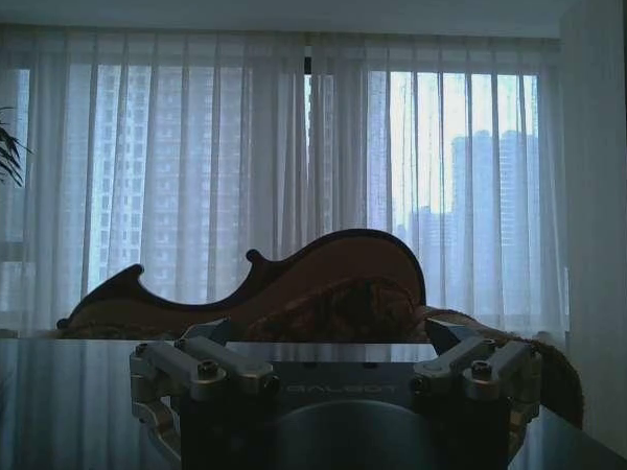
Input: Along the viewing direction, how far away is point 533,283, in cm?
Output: 254.3 centimeters
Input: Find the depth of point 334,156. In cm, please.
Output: 256.0 centimeters
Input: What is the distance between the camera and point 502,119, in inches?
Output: 102.0 inches
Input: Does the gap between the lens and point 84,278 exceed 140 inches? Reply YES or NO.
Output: NO
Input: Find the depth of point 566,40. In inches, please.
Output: 81.6 inches
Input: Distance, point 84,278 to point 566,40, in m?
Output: 2.966 meters
